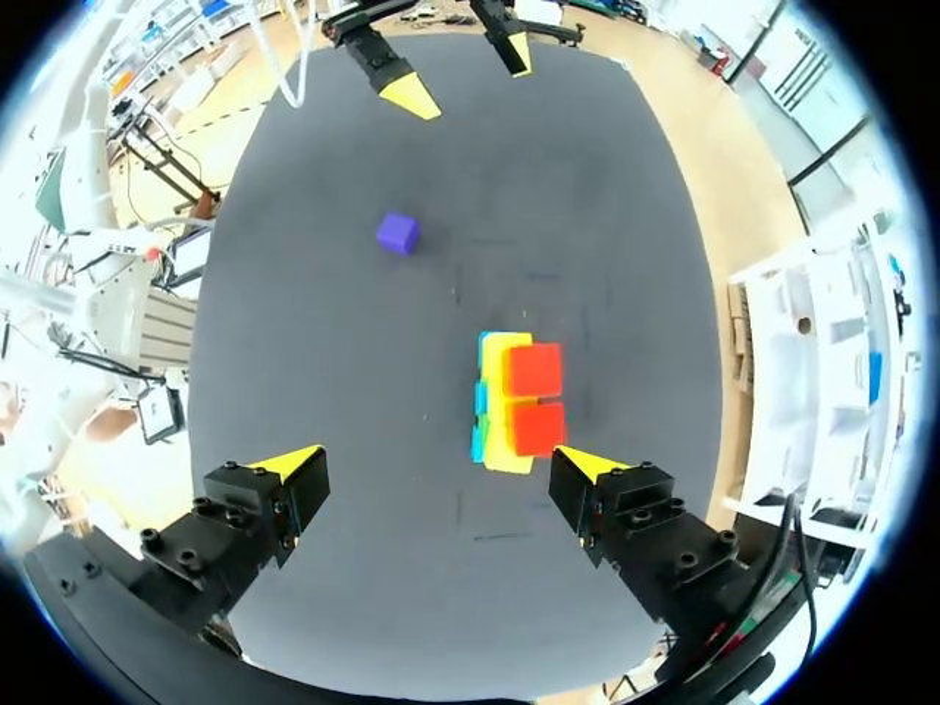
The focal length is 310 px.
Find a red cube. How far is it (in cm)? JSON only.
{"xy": [533, 366], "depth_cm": 17.2}
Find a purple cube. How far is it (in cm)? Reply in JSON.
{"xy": [397, 235], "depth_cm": 27.7}
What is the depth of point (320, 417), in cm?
28.3
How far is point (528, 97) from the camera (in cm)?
34.3
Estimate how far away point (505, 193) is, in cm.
31.8
